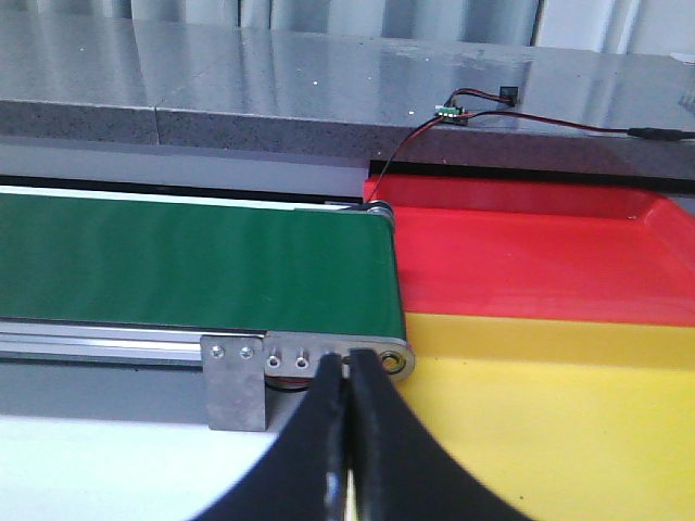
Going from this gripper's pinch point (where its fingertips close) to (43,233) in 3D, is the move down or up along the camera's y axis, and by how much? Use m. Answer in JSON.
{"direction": "up", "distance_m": 0.041}

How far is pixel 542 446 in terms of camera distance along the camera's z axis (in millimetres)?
313

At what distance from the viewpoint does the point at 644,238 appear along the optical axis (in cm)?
55.4

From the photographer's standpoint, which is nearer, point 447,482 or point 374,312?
point 447,482

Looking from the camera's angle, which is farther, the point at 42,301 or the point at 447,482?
the point at 42,301

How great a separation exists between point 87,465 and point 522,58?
0.931 metres

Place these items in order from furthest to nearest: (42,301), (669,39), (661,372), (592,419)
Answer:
(669,39) → (661,372) → (592,419) → (42,301)

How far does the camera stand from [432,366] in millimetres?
368

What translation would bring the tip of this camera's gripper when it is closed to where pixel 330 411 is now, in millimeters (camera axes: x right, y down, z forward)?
(-5, -5, -30)

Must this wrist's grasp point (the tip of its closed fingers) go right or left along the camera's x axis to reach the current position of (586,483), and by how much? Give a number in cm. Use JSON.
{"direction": "right", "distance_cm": 12.9}

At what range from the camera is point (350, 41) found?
994 millimetres

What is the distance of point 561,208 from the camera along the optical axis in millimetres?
584

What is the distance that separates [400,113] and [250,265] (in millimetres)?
308

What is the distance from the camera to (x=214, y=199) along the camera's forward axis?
23.35 inches

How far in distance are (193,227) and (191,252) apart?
35 millimetres

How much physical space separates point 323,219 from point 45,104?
33.7cm

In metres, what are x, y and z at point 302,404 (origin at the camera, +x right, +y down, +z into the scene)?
(-0.007, 0.026, 0.090)

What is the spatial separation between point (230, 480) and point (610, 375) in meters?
0.259

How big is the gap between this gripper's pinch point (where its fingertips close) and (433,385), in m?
0.250

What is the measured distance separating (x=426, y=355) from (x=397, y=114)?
0.295 meters

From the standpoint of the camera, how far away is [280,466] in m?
0.072

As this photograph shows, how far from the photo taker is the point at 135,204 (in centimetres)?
40.7

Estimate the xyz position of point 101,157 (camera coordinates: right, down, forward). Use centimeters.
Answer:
(-25.9, -9.6, 57.6)

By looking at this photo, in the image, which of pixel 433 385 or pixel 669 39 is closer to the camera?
pixel 433 385

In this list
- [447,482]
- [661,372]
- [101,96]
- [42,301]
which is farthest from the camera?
[101,96]

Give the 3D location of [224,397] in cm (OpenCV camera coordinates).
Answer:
(-6.7, 8.5, 30.3)

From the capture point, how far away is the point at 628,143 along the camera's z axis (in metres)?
0.539
